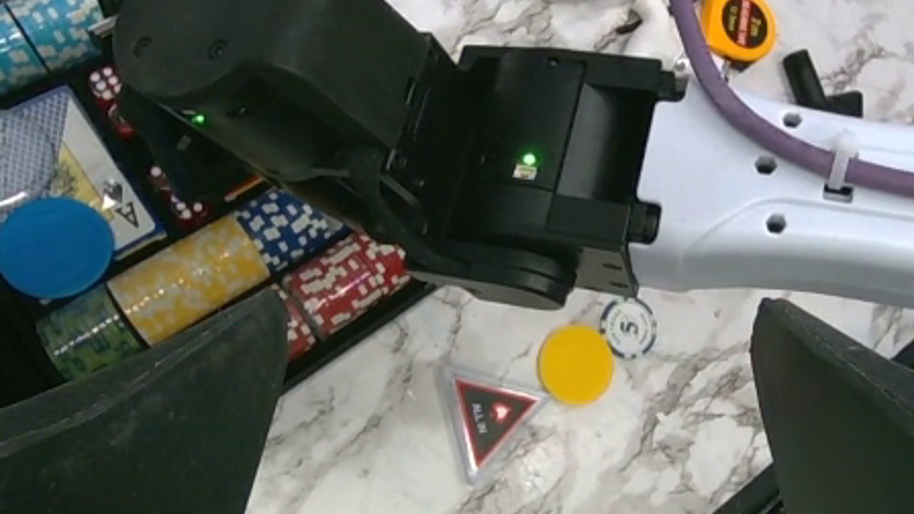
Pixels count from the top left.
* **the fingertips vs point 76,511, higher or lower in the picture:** Higher.
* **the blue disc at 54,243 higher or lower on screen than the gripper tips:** Higher.
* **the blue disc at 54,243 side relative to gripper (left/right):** Left.
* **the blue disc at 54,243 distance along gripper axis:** 15.5 cm.
